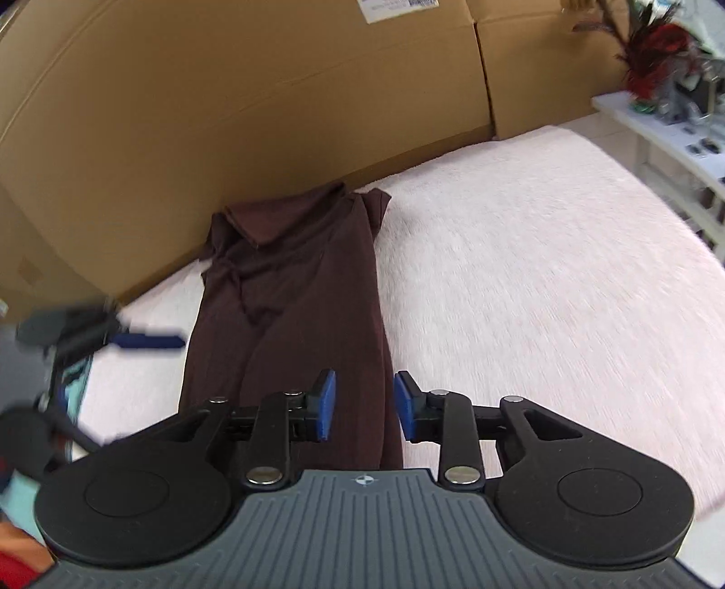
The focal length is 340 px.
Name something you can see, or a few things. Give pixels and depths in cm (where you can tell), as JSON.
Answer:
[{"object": "long dark maroon knit garment", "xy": [294, 290], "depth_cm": 31.4}, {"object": "white side table", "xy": [670, 135]}, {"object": "tall brown cardboard wall", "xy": [253, 109], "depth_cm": 29.8}, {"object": "pale pink fleecy counter", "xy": [543, 280], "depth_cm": 23.4}]

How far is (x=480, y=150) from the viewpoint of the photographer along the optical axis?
0.38 m

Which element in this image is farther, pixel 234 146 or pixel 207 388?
pixel 234 146

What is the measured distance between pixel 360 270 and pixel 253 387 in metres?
0.13

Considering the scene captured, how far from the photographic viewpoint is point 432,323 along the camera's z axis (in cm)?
25.1

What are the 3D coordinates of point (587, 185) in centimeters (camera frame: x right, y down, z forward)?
(22.4, -12.1, 27.8)

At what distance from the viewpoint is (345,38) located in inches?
9.96

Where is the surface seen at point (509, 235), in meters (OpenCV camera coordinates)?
(0.124, -0.060, 0.276)

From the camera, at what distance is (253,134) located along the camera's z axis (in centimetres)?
32.2

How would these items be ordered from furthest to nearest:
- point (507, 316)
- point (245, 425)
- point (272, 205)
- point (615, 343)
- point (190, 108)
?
point (272, 205)
point (190, 108)
point (507, 316)
point (615, 343)
point (245, 425)

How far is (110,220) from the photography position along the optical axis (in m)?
0.36

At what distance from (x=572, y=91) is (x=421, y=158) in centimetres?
23.4

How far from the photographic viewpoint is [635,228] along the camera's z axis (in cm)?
22.4

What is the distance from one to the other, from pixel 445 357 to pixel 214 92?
1.103 ft

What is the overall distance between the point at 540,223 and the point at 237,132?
12.76 inches

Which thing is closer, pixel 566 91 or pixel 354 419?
pixel 354 419

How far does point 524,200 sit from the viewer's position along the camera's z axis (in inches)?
11.68

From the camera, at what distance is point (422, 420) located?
0.09 meters
